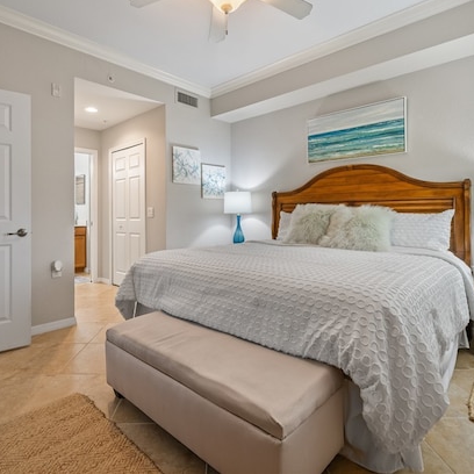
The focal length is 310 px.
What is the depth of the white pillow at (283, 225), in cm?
363.7
